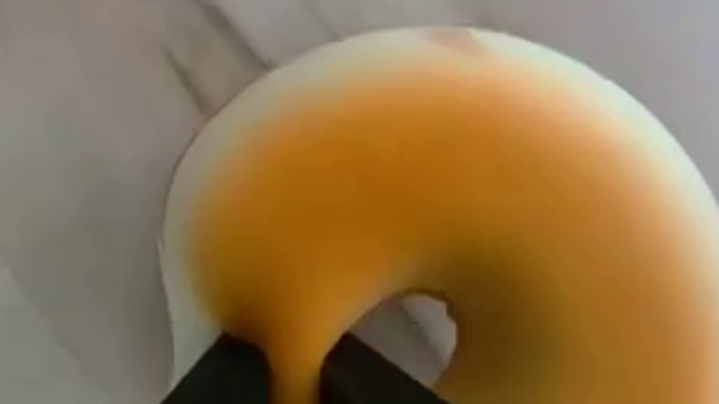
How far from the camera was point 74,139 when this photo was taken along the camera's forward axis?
0.410 ft

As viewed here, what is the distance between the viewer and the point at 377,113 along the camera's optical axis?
0.286ft

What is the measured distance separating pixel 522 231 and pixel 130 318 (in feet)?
0.236

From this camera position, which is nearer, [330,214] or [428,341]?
[330,214]

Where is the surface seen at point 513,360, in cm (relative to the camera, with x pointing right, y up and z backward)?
(1.8, -1.9, -9.4)

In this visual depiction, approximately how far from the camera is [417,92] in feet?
0.287

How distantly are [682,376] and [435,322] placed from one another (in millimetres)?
47

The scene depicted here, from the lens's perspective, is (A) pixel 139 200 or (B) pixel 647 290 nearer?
(B) pixel 647 290

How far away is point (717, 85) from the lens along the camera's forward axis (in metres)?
0.144

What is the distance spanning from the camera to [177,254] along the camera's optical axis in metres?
0.092

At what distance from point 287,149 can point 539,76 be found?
2.9 centimetres

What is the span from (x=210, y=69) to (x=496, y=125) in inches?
2.30

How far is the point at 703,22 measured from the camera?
143 mm

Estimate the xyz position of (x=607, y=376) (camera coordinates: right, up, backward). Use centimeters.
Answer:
(2.8, -2.0, -9.3)

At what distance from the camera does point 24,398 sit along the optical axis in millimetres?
127

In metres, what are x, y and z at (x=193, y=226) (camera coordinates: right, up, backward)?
(-0.020, -0.003, -0.089)

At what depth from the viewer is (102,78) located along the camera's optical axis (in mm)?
125

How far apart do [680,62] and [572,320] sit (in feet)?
0.228

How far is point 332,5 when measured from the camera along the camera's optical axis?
0.131m

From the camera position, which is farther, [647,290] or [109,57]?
[109,57]
